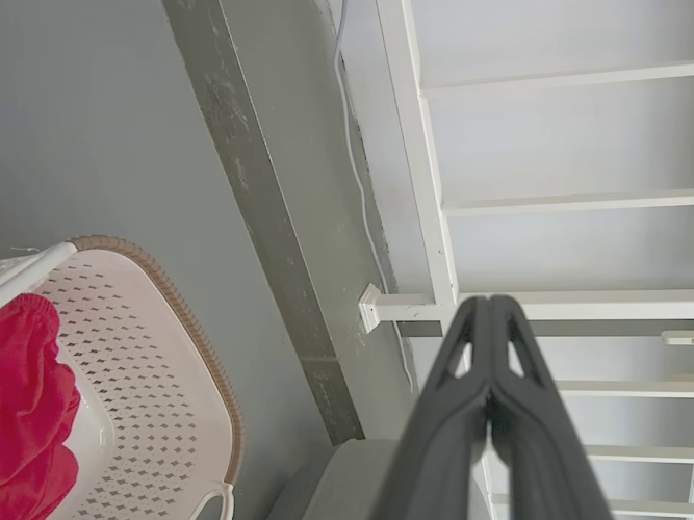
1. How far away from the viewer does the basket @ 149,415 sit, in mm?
Its depth is about 565 millimeters.
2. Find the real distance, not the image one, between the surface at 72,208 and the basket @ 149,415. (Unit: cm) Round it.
I'd say 22 centimeters.
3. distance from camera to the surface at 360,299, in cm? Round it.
Depth: 99 centimeters.
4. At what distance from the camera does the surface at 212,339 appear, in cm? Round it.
About 73 centimeters.
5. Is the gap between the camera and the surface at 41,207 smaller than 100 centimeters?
Yes.
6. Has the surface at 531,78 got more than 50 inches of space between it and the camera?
No.
